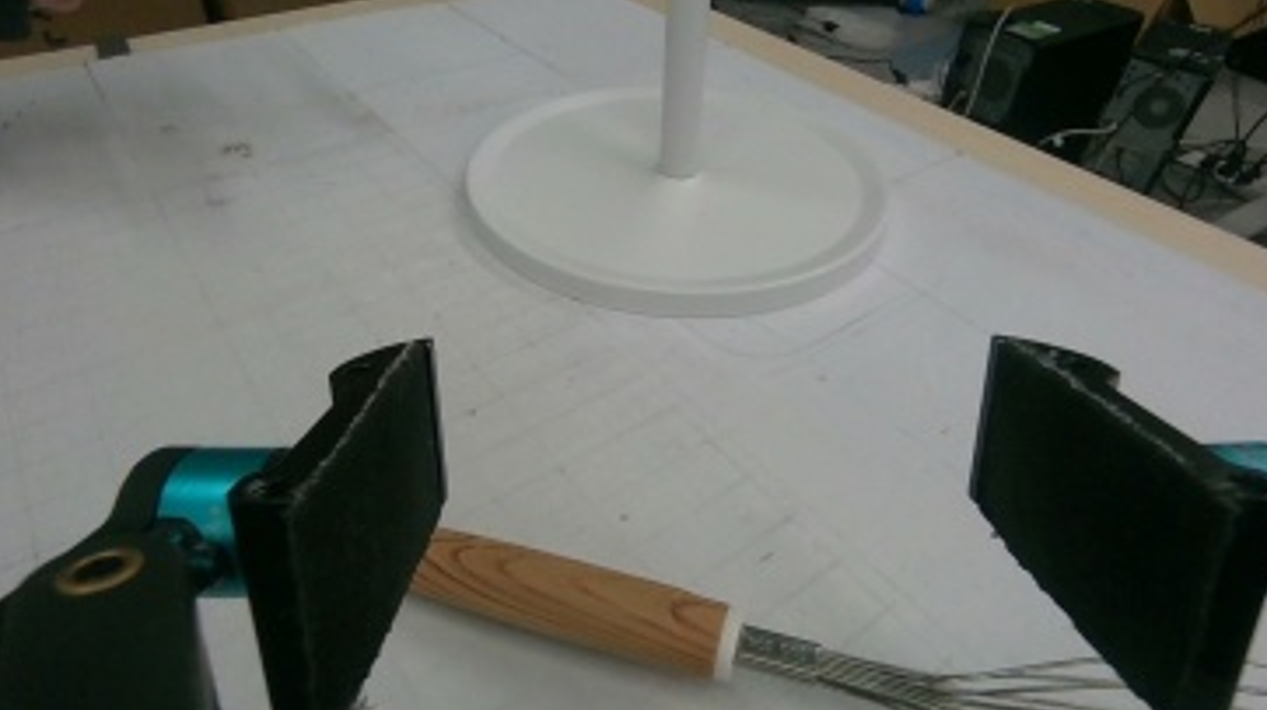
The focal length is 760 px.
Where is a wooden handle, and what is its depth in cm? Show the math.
Location: (561, 596)
Edges: (567, 638), (588, 564)
Apparent size = sqrt((588 - 567)^2 + (638 - 564)^2) = 77 px
Actual size ≈ 1.9 cm
Depth = focal length * actual size / apparent size = 760 * 1.9 / 77 = 18.8 cm
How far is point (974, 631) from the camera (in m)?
0.205
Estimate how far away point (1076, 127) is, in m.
1.588
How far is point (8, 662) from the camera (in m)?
0.051
